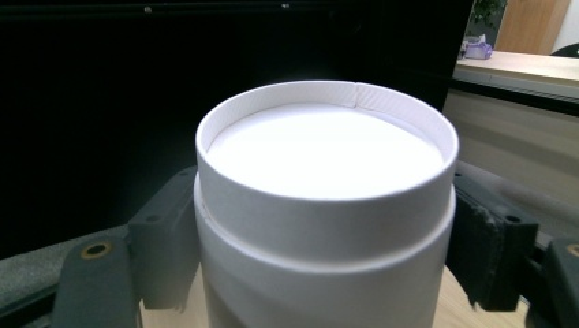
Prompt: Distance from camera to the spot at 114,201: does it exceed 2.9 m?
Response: no

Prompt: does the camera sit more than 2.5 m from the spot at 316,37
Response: no

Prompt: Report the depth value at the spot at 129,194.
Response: 1.18 m

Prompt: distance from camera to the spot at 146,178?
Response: 1.19 m

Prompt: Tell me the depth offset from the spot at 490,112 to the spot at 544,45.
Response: 1.92 m

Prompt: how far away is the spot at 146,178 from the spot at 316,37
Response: 0.91 m

